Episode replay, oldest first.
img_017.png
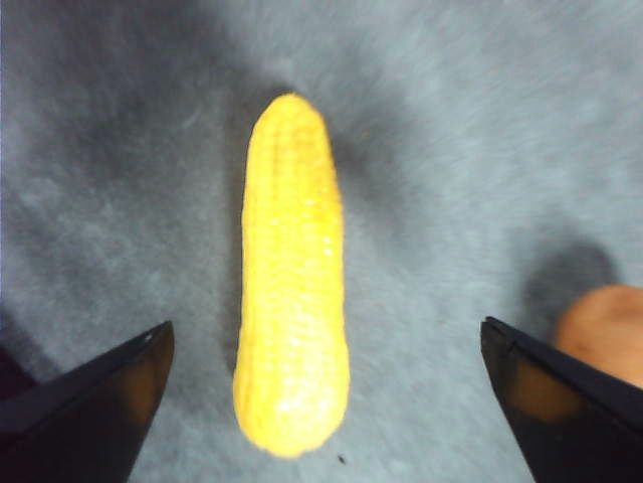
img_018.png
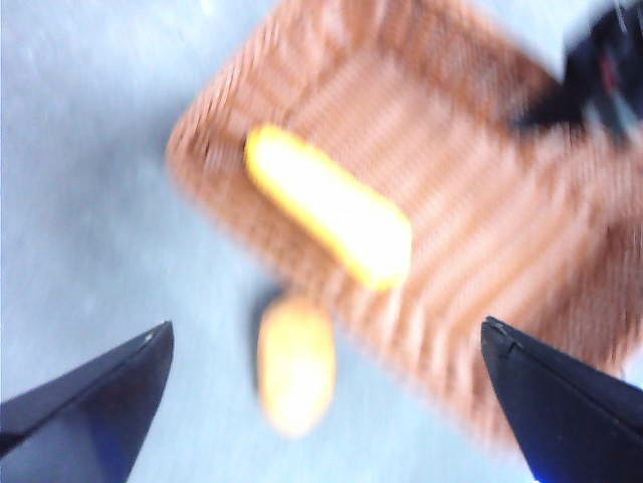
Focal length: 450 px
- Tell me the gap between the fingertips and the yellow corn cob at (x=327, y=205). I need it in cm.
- roughly 18.5 centimeters
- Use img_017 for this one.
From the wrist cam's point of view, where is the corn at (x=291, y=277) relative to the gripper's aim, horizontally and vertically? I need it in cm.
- 1.4 centimeters to the left, then 0.0 centimeters up
